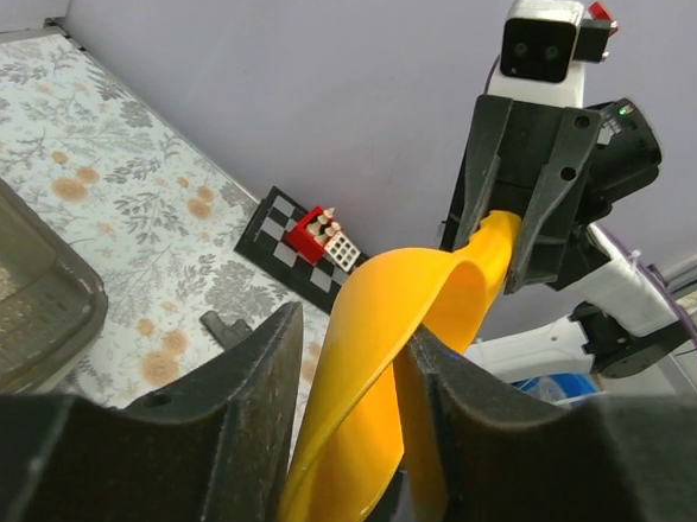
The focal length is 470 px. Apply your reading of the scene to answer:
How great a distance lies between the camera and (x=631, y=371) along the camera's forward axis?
1.873ft

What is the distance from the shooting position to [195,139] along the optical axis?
845 mm

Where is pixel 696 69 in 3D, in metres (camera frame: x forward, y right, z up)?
(0.605, 0.460, 0.254)

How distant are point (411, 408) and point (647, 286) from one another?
0.488m

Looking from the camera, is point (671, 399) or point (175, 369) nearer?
point (671, 399)

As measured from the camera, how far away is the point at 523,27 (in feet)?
0.886

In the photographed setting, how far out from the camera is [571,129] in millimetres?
260

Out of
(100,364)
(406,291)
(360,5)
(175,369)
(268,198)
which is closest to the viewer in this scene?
(406,291)

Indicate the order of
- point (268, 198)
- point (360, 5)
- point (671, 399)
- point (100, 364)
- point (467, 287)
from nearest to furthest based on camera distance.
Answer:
1. point (671, 399)
2. point (467, 287)
3. point (100, 364)
4. point (360, 5)
5. point (268, 198)

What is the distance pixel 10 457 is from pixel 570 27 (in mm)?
309

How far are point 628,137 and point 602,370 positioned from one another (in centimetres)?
34.5

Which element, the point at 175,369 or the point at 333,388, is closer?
the point at 333,388

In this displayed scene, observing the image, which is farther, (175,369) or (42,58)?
(42,58)

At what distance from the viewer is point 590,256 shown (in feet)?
1.366

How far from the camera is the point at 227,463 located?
0.064m

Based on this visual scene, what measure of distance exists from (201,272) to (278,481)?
0.582m

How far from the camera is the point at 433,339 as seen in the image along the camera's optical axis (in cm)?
10.9

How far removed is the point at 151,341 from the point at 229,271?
0.573ft

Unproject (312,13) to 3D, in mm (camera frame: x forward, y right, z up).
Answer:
(687, -53, 368)

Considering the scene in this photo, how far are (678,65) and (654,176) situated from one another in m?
0.389

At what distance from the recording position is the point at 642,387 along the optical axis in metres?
0.689

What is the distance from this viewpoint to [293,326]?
13.2 centimetres

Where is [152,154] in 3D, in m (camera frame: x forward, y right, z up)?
(0.728, -0.308, 0.167)
